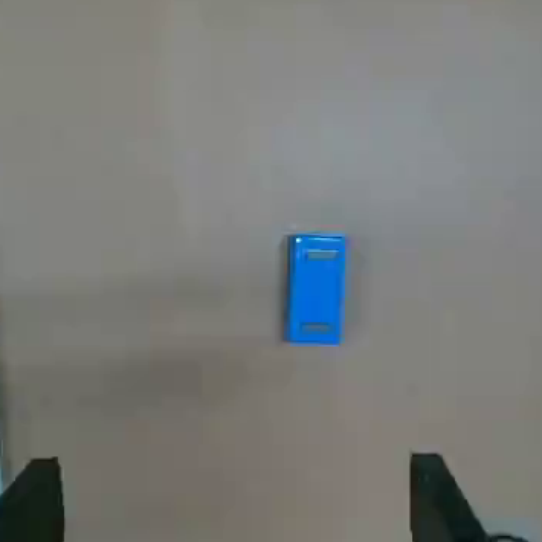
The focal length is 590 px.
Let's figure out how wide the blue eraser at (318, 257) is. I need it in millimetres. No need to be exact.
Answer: My estimate is 54 millimetres.
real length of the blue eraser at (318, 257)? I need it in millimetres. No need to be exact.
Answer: close to 107 millimetres
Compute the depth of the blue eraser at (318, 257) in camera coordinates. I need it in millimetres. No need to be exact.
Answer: The blue eraser at (318, 257) sits about 577 millimetres away.
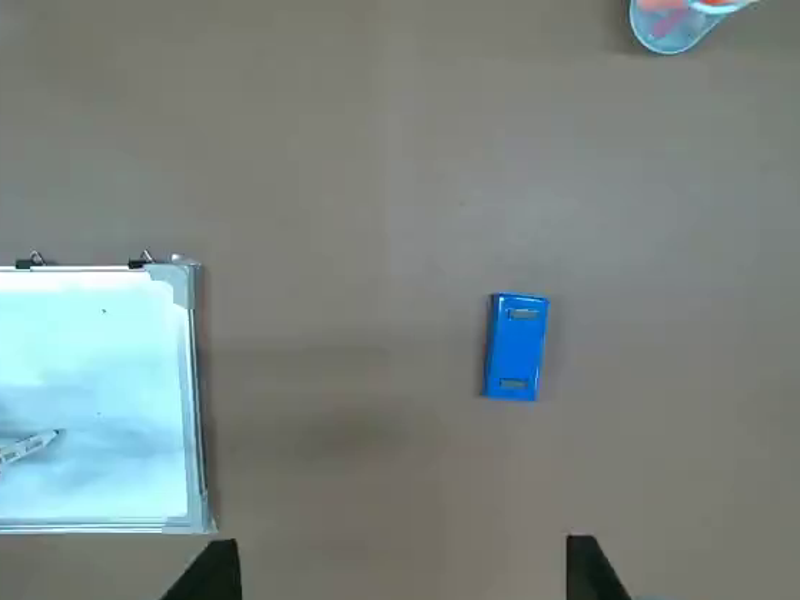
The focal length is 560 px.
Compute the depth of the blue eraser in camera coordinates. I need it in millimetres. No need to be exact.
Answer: The blue eraser sits about 558 millimetres away.
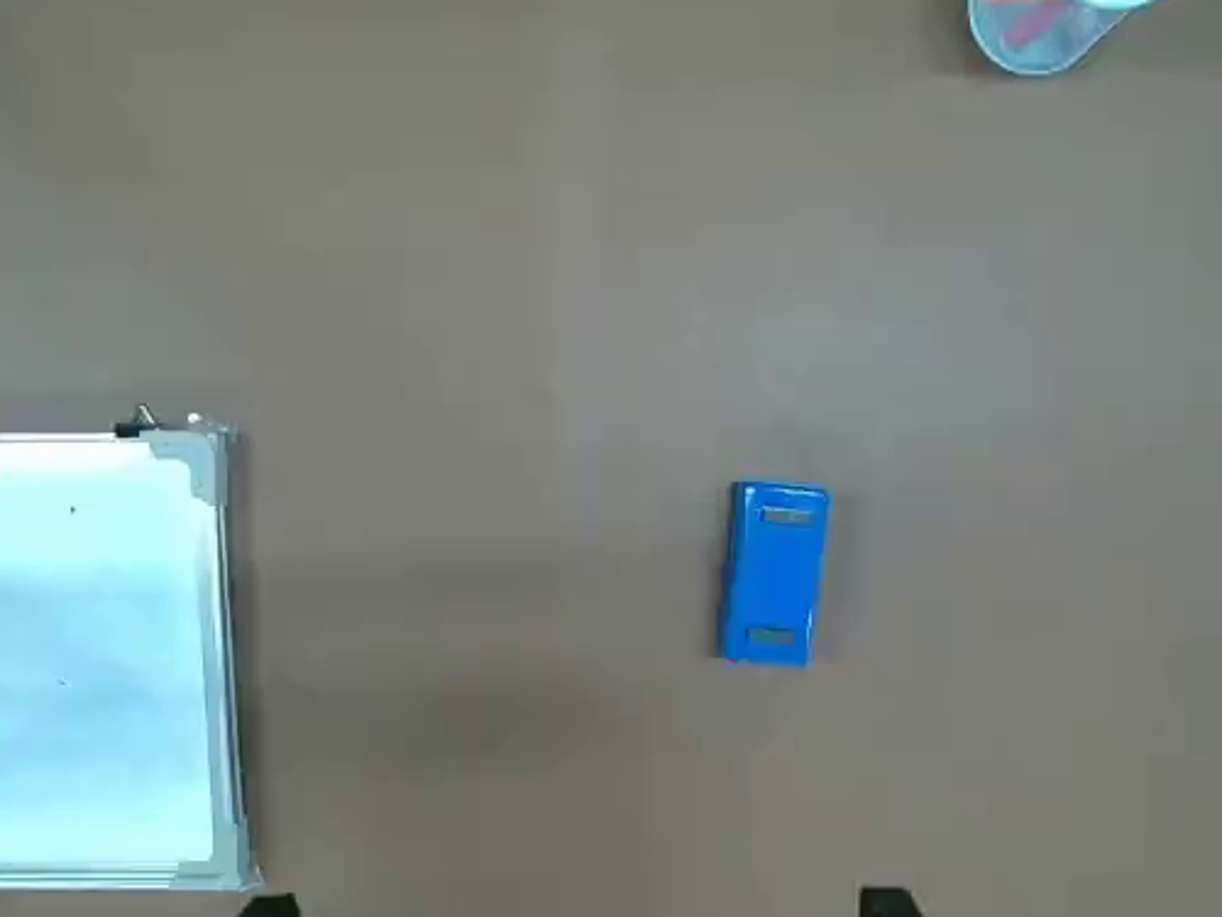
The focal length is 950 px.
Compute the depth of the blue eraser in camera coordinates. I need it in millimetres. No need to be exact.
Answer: The blue eraser sits about 559 millimetres away.
